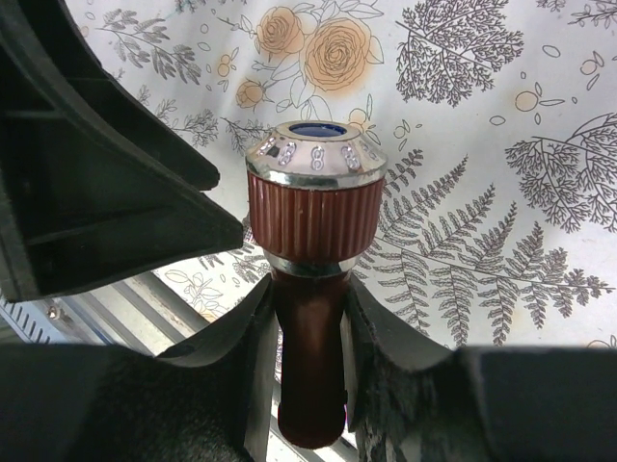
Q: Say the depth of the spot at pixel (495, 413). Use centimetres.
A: 3.1 cm
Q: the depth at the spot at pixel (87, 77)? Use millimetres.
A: 173 mm
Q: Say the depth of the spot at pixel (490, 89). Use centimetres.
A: 17.4 cm
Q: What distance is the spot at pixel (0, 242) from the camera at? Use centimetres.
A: 11.3 cm
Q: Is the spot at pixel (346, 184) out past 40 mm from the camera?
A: Yes
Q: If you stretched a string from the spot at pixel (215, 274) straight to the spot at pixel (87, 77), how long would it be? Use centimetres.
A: 12.9 cm
